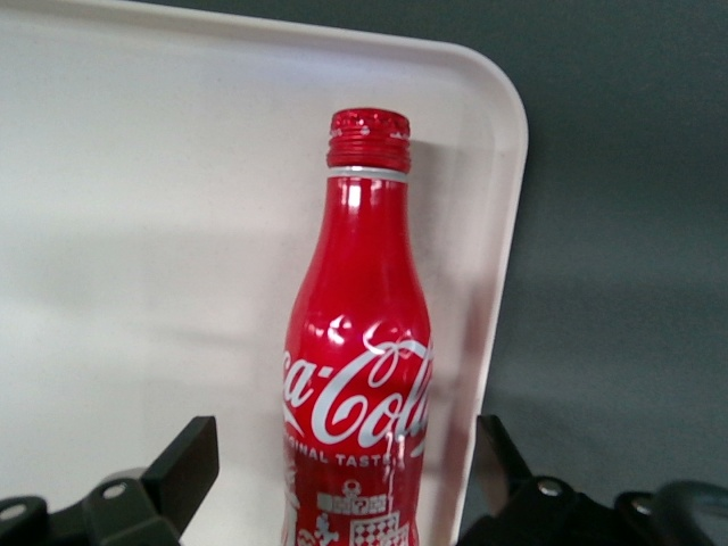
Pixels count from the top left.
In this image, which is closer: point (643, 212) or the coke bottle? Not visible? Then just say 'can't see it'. The coke bottle is in front.
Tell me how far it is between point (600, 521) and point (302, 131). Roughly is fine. roughly 0.16 metres
